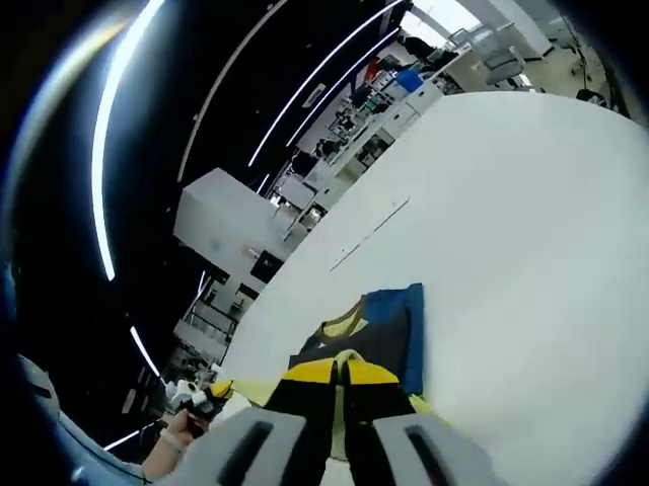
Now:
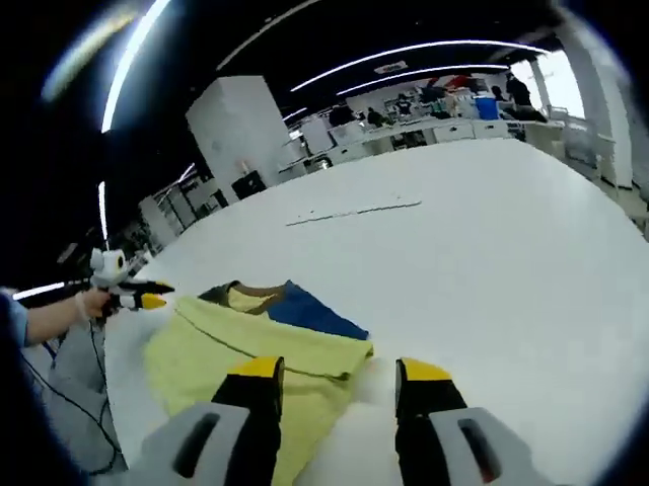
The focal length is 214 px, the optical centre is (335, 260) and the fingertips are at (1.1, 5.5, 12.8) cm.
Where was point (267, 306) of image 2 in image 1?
[359, 316]
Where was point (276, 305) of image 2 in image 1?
[365, 311]
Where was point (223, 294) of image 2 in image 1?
[321, 335]
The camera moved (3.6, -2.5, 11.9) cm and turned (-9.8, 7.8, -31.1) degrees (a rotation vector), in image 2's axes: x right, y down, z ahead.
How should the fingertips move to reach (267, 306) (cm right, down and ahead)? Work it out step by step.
Same point in image 1: (359, 316)
Lens distortion: too large to triangulate
Estimated depth ≈ 24.4 cm
Right of the camera ≈ -8.2 cm
Down from the camera ≈ 5.5 cm
From the fingertips = (right, down, depth) - fingertips = (-8.2, 5.5, 24.4) - (1.1, 5.5, 12.8) = (-9.3, 0.0, 11.6) cm
If I closed now, would that point be between the fingertips? no
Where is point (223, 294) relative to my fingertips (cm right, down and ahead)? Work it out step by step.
Same point in image 1: (321, 335)
Lens distortion: too large to triangulate
Estimated depth ≈ 30.6 cm
Right of the camera ≈ -17.9 cm
Down from the camera ≈ 5.4 cm
From the fingertips = (right, down, depth) - fingertips = (-17.9, 5.4, 30.6) - (1.1, 5.5, 12.8) = (-19.0, -0.1, 17.8) cm
If I closed now, would that point be between the fingertips? no
